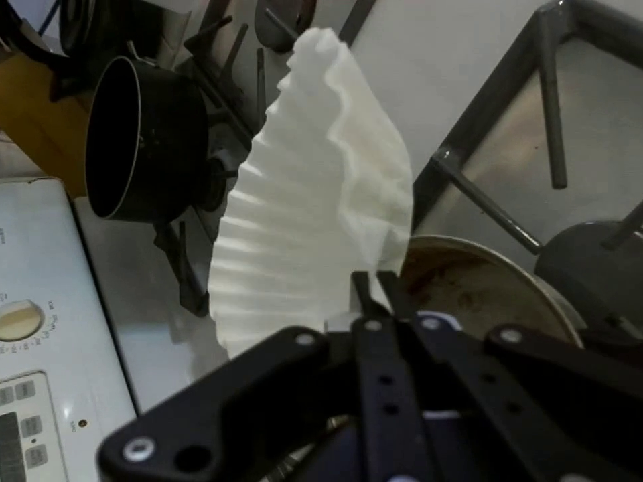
[request] What's the distance to the black pot near 172,144 from the camera position? Report lengths in centimeters. Roughly is fine.
[reply] 52 cm.
[request] Tell me which of the spot at pixel 80,19 and the silver saucepan near 481,291 is more distant from the lens.
[reply] The spot at pixel 80,19.
[request] Need the camera-distance difference: the spot at pixel 637,335 minus the white paper bowl near 287,221. Report lengths in centimeters. Roughly is fine.
[reply] 4 cm.
[request] Estimate the camera's range to the spot at pixel 540,59. Report lengths in centimeters. Roughly is fine.
[reply] 29 cm.
